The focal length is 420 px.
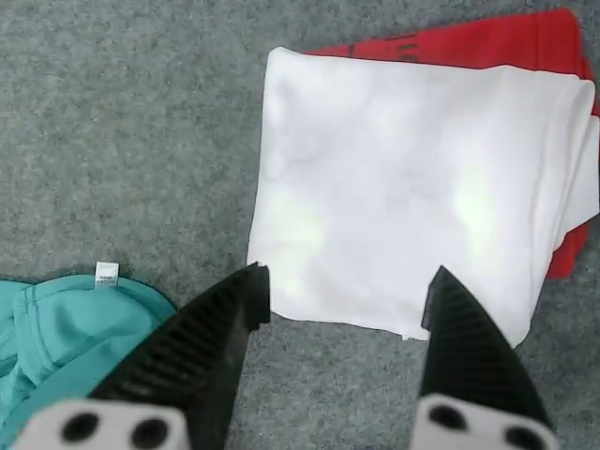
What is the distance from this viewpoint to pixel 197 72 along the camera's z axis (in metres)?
0.263

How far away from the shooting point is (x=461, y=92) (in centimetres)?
21.3

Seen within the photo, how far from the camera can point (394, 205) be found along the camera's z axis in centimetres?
21.8

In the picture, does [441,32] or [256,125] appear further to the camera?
[256,125]

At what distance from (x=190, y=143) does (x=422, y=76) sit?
14.2cm

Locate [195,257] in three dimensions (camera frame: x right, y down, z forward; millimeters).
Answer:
(-65, 25, 278)

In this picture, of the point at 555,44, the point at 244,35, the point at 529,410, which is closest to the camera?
the point at 529,410

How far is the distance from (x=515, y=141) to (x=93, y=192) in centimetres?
25.0

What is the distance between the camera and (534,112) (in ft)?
0.669

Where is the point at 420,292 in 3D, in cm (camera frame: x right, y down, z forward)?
(6.4, 3.8, 21.8)

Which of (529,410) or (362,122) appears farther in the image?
(362,122)

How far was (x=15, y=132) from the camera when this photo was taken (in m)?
0.282

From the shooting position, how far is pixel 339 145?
22.1 centimetres

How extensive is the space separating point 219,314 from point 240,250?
0.166 m

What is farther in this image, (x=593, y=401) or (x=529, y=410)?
(x=593, y=401)

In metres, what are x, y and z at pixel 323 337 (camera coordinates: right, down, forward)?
(0.019, 0.076, 0.274)

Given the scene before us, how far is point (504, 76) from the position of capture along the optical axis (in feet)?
0.683

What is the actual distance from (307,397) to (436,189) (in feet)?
0.525

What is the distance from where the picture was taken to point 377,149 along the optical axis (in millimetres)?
220

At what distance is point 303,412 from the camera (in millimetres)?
282

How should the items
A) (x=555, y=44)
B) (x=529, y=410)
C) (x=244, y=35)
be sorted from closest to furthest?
(x=529, y=410) → (x=555, y=44) → (x=244, y=35)

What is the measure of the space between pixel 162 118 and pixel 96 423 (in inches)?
8.86

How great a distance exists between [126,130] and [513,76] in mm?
224
